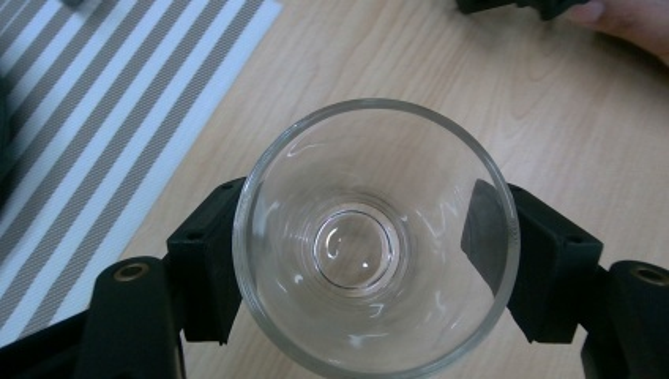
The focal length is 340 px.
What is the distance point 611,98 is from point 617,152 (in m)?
0.04

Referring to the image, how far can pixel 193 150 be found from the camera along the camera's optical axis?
21.6 cm

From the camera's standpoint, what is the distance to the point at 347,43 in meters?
0.23

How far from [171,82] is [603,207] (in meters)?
0.28

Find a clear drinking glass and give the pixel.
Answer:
[376,237]

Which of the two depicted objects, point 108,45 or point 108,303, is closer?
point 108,303

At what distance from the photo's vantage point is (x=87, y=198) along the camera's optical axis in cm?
21.0

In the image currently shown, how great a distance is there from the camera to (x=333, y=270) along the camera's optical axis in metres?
0.17

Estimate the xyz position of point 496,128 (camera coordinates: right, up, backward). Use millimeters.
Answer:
(103, 39, -217)

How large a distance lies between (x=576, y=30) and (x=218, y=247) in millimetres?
272

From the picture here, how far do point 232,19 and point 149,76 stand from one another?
0.07 metres

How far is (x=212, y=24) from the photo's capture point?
234mm

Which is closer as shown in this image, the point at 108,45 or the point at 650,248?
the point at 650,248

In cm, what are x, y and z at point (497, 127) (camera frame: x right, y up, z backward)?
(10.4, 4.0, -21.7)

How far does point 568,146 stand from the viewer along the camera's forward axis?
0.21 meters

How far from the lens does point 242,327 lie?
19.5cm

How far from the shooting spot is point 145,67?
0.23 m

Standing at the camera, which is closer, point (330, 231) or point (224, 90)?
point (330, 231)
